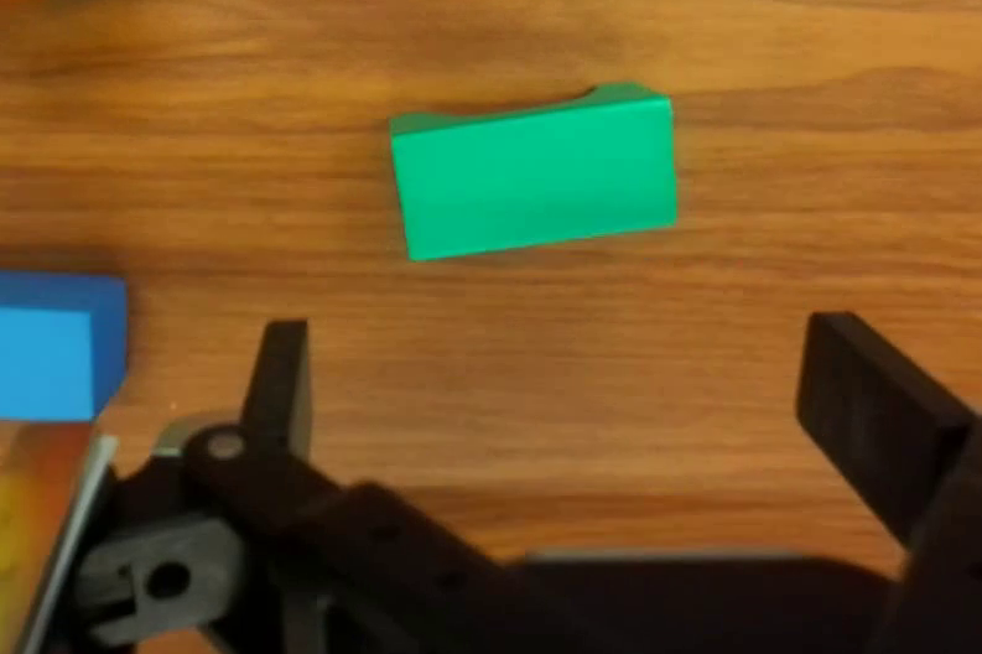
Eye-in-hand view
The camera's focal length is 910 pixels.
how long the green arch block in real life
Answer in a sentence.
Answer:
It's about 61mm long.
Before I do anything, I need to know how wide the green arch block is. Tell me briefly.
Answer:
Something like 30mm.
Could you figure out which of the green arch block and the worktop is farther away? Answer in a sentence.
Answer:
I think the worktop.
